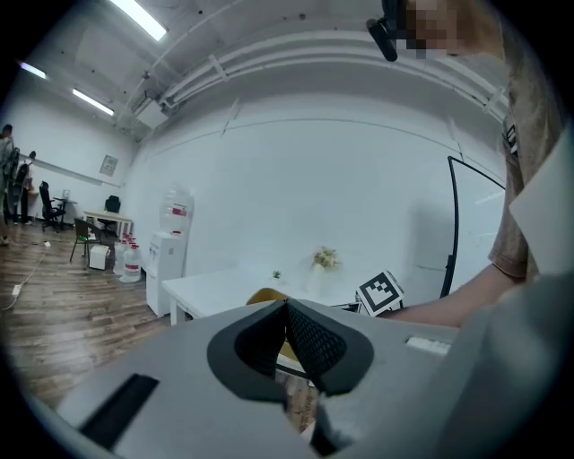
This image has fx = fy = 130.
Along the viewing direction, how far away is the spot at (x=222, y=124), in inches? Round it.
54 in.
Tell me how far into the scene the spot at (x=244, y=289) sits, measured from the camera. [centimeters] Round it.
Around 70 cm.
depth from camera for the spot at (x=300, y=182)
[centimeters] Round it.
Looks like 99 cm.
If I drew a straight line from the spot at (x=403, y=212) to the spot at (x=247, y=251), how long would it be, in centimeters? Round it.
They're about 119 cm apart.
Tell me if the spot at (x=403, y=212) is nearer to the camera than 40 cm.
no
